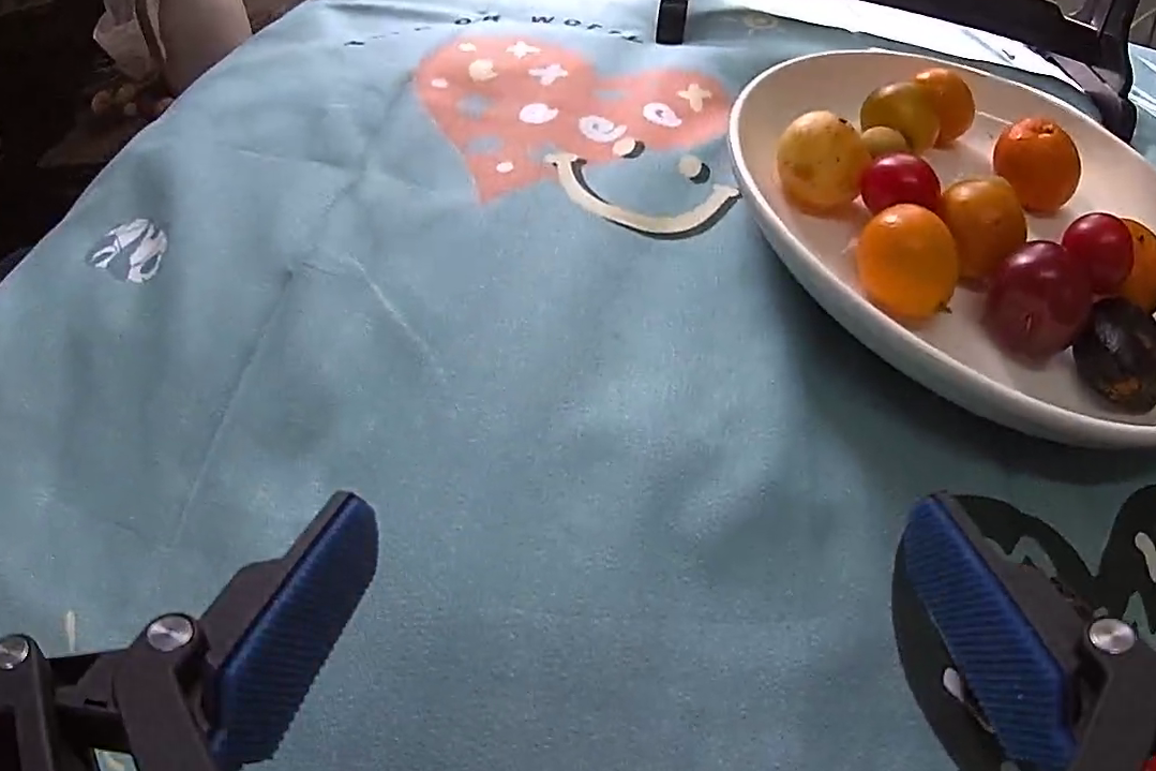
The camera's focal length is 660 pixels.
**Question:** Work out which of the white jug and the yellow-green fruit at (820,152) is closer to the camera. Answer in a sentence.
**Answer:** Of the white jug and the yellow-green fruit at (820,152), the one in front from the camera's view is the yellow-green fruit.

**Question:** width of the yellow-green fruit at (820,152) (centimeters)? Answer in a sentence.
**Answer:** Side to side, the width of the yellow-green fruit at (820,152) is about 3.5 centimetres.

